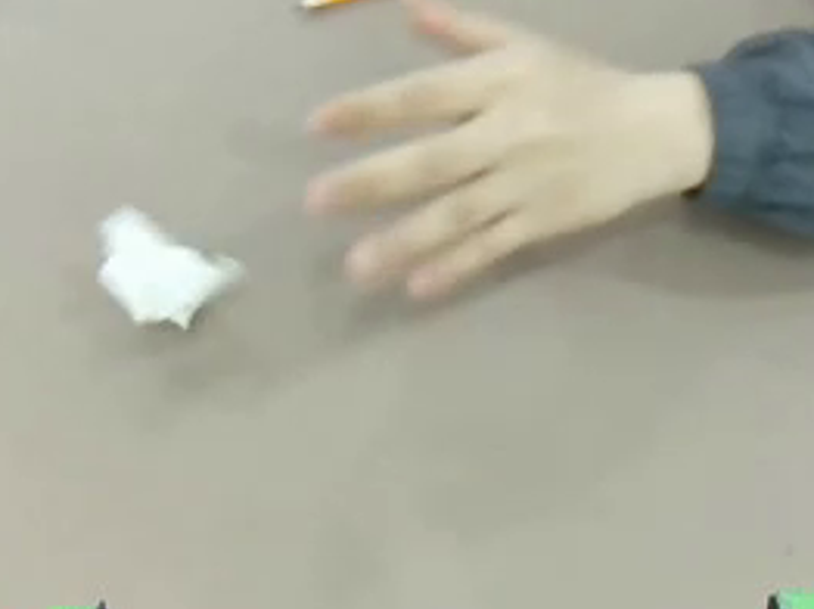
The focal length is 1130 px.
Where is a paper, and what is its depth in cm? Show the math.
Pixel: (163, 281)
Endpoints: (136, 322), (175, 244)
Size in pixels = √((175 − 136)² + (322 − 244)²) = 87 px
True size ≈ 3.9 cm
Distance from the camera = focal length × true size / size in pixels = 1130 × 3.9 / 87 = 50.7 cm
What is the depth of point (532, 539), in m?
0.476
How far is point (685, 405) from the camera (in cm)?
50.6
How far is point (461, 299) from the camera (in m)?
0.514
